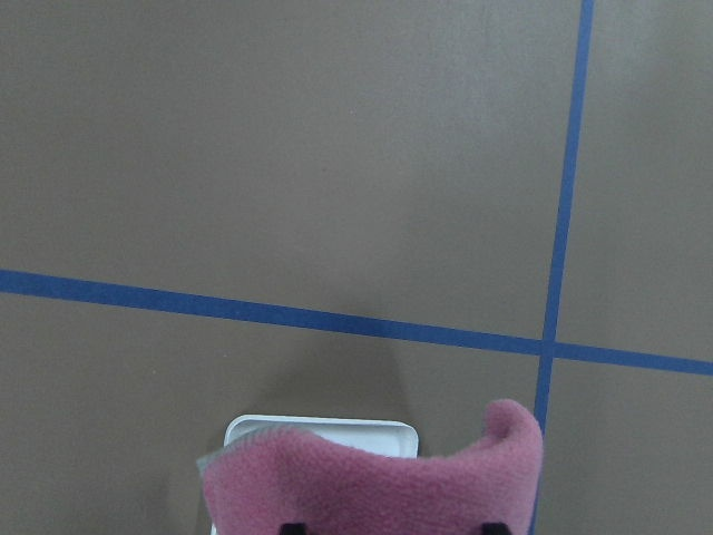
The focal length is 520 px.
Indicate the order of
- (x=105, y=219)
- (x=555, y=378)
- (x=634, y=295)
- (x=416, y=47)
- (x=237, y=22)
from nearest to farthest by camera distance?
1. (x=105, y=219)
2. (x=237, y=22)
3. (x=416, y=47)
4. (x=555, y=378)
5. (x=634, y=295)

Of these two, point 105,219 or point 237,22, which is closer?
point 105,219

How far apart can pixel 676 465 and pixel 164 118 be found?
1.328ft

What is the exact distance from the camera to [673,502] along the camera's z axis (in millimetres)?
369

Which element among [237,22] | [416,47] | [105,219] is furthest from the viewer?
[416,47]

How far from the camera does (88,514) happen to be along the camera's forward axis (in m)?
0.24

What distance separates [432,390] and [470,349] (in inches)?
1.35

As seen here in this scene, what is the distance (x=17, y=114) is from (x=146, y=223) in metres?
0.07

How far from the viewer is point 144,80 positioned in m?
0.25

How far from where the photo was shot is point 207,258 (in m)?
0.26

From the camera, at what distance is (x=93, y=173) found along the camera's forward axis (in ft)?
0.79

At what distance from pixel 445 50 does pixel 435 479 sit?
0.24m

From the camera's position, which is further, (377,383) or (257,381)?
(377,383)

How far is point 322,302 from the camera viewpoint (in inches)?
10.98

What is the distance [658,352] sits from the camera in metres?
0.36

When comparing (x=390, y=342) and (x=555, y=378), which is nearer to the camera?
(x=390, y=342)

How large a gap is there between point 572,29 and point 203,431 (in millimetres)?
334

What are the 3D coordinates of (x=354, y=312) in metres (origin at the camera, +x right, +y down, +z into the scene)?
(-0.001, 0.023, 0.286)

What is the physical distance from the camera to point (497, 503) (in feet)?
0.56

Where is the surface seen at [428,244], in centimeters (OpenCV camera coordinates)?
(4.2, -1.5, 30.2)

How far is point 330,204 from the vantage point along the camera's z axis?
281 mm

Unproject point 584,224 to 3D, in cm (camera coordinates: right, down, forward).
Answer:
(15.0, -3.0, 34.2)

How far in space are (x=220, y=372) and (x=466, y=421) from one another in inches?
5.82
